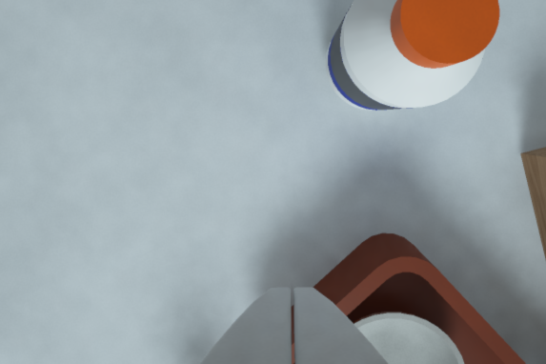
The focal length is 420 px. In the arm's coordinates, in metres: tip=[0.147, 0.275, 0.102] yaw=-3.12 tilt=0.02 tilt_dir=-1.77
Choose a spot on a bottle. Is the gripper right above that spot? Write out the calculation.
Bottle: at (413, 37)
Where the gripper would land: (290, 211)
Offset right in the image ≈ 0.038 m
Offset up in the image ≈ 0.079 m
Image right, in the arm's axes = (cos(yaw), sin(yaw)) = (cos(-3.12), sin(-3.12)) = (-1.000, -0.022)
Image up, in the arm's axes = (-sin(yaw), cos(yaw)) = (0.022, -1.000)
Move = offset right * image right + offset up * image up = 0.038 * (-1.000, -0.022) + 0.079 * (0.022, -1.000) = (-0.036, -0.080) m
Target = tip + move = (0.147, 0.275) + (-0.036, -0.080) = (0.111, 0.195) m
Distance to move = sqrt((-0.036)^2 + (-0.080)^2) = 0.088 m
Lined up (within 0.02 m)? 0.088 >= 0.02, so no
